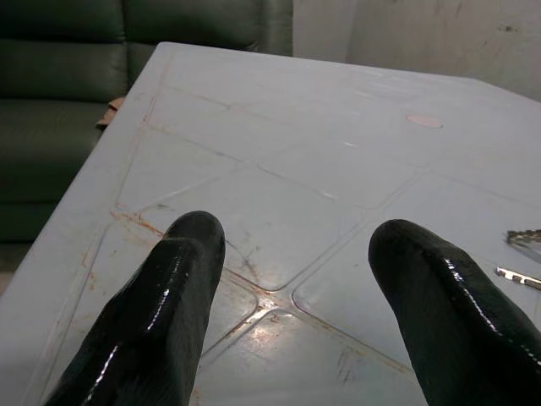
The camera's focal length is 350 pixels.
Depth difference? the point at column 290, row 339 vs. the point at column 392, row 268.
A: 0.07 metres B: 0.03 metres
A
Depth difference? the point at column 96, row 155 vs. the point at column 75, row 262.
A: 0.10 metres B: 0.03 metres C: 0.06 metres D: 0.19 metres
A
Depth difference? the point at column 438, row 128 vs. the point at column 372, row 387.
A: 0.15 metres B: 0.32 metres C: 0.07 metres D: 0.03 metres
B
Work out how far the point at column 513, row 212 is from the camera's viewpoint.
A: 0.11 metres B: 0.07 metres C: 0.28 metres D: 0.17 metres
C
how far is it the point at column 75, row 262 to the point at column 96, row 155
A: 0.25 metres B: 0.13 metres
B
